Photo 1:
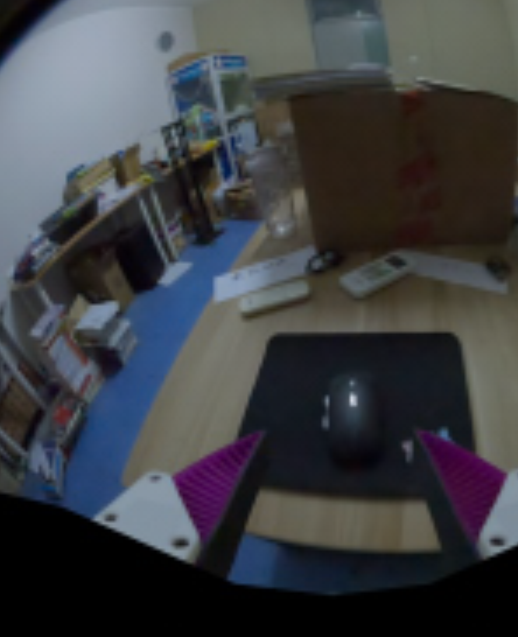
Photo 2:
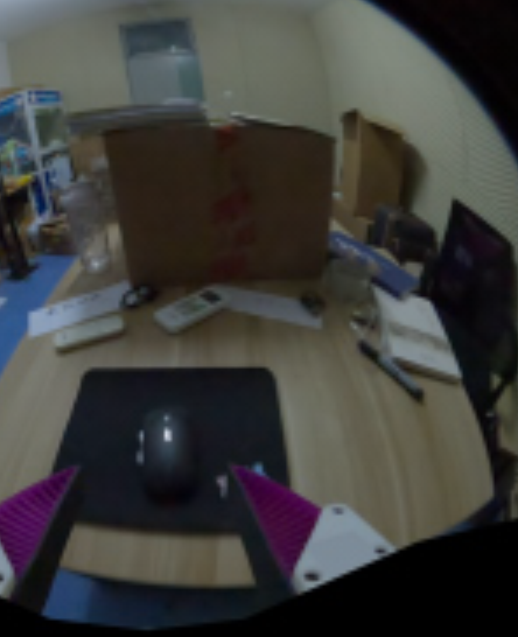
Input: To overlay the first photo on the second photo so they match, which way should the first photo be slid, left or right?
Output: Left
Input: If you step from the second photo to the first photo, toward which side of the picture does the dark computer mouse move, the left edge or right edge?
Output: Right edge
